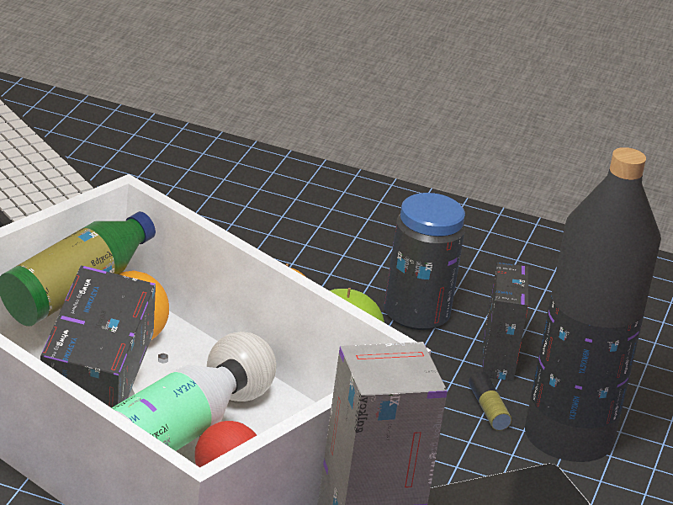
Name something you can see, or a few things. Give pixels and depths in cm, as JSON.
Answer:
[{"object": "ball", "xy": [251, 360], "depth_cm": 197.9}, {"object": "box", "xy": [103, 333], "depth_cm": 189.6}]

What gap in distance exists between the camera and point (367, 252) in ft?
7.49

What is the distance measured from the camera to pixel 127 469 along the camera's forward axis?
1.78 metres

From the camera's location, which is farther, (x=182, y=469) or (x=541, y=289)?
(x=541, y=289)

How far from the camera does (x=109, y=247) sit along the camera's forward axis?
2026mm

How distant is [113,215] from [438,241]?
0.33 metres

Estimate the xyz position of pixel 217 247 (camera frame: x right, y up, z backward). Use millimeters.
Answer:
(-116, 5, -2052)

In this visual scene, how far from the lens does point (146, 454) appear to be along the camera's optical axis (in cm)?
175.4

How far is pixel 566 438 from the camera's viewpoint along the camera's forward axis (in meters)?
1.99

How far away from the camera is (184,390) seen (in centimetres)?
187.8

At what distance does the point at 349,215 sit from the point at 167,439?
0.56 metres

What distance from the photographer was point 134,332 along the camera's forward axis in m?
1.90

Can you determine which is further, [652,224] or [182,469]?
[652,224]

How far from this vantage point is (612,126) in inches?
157.64

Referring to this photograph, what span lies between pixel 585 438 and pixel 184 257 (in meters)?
0.43

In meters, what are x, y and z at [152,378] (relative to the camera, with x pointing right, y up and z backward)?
(-0.178, -0.122, -2.034)

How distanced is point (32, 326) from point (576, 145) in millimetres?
2005

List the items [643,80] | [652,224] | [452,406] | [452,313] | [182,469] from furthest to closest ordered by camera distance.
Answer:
[643,80], [452,313], [452,406], [652,224], [182,469]
